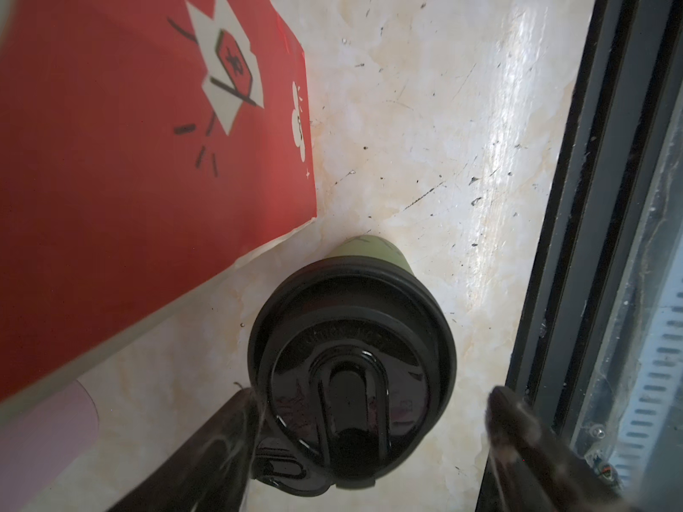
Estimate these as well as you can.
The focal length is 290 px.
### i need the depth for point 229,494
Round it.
9 cm.

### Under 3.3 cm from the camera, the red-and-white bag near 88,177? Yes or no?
No.

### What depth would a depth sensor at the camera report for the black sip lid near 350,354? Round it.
10 cm.

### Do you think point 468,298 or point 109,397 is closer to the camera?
Point 468,298.

